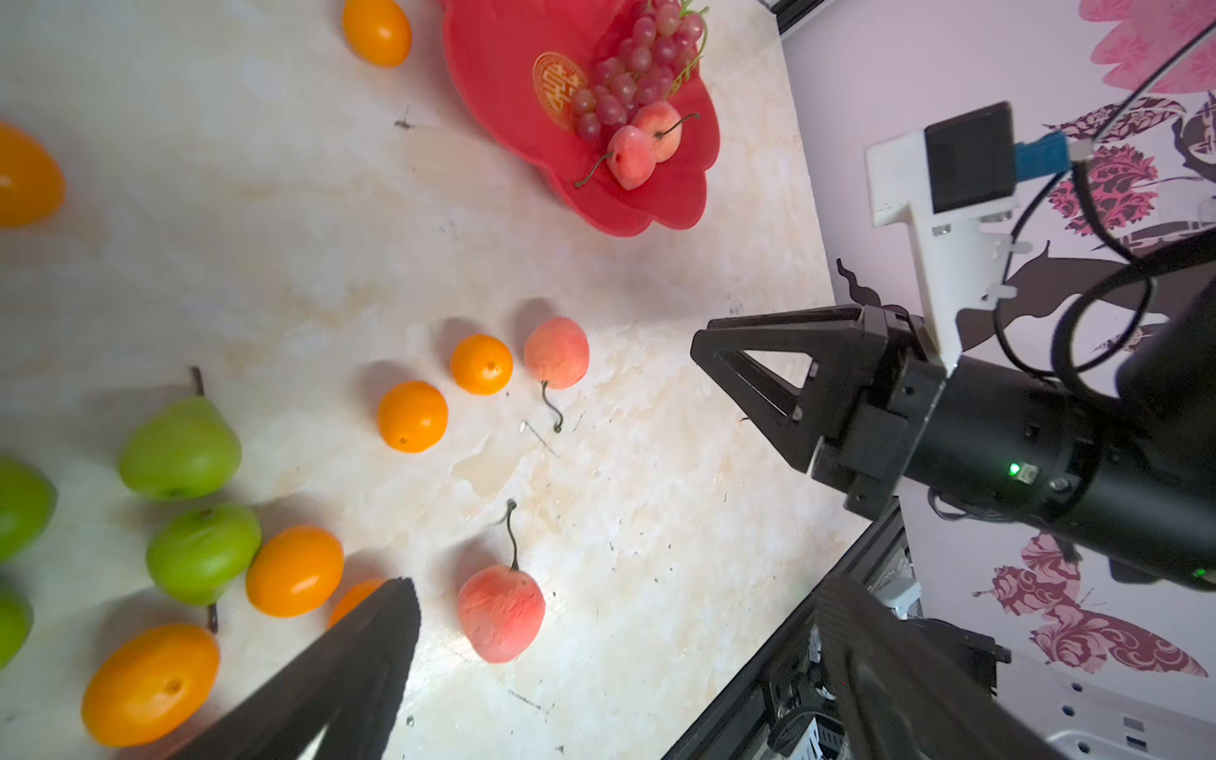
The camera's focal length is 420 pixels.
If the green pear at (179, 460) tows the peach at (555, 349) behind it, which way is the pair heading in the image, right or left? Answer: Left.
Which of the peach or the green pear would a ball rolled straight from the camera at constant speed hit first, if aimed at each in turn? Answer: The green pear.
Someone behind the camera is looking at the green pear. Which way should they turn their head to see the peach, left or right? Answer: Right.
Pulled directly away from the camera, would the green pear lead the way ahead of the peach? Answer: No.
